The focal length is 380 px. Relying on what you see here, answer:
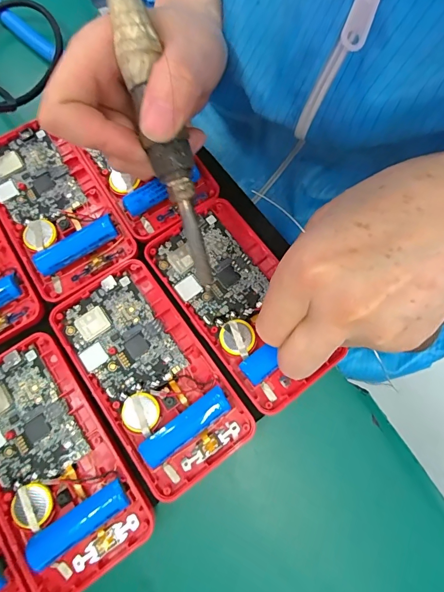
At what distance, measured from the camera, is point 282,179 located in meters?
0.328

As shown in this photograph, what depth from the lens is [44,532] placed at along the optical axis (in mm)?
187

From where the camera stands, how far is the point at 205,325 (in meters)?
0.215

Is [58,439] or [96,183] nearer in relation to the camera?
[58,439]

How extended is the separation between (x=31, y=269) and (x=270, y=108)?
168mm

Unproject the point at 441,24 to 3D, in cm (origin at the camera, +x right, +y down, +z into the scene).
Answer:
(8.1, -10.0, 13.4)

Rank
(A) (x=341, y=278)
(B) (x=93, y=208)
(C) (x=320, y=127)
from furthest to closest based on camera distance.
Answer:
(B) (x=93, y=208), (C) (x=320, y=127), (A) (x=341, y=278)

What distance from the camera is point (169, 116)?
0.149 meters

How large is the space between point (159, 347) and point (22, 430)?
3.23 inches

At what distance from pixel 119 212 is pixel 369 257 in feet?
0.501

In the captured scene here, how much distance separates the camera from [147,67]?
6.00 inches

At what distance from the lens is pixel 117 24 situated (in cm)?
15.0

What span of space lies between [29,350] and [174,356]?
0.081 m

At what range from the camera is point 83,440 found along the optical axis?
0.658 feet

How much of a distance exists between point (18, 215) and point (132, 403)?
136 millimetres

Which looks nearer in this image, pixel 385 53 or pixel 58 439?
pixel 385 53

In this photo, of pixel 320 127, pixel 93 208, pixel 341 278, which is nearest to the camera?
pixel 341 278

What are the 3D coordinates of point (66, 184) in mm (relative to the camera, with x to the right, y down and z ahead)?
(-100, -72, 237)

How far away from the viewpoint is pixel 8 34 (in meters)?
0.294

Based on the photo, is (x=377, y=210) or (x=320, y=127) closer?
(x=377, y=210)

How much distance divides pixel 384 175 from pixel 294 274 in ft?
0.197

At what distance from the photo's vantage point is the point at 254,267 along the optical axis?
225 mm

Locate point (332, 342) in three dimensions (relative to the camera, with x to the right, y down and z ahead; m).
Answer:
(0.045, 0.019, 0.157)
